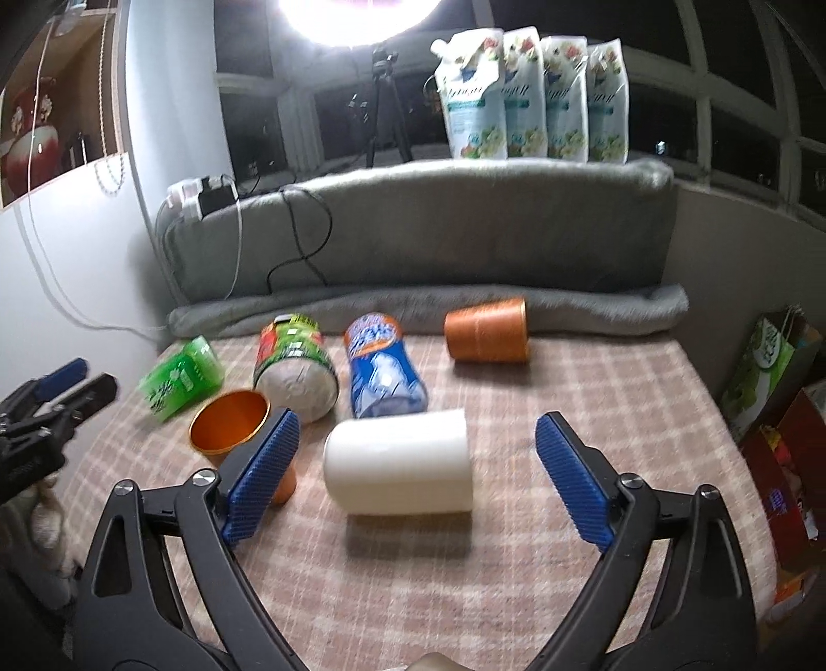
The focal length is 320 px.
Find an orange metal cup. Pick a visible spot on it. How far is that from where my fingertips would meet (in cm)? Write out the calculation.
Where the fingertips would meet: pixel (417, 414), depth ≈ 12.9 cm
Orange metal cup: pixel (483, 334), depth ≈ 31.1 cm
Ahead = object depth − fingertip depth = 31.1 − 12.9 = 18.2 cm
Right of the fingertips ≈ 6.7 cm
Down from the fingertips ≈ -2.9 cm
Straight-line distance = √(ahead² + right² + down²) = √(18.2² + 6.7² + (-2.9)²) = 19.6 cm
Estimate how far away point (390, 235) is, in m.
0.392
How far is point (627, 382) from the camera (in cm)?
27.9
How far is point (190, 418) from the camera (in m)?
0.312
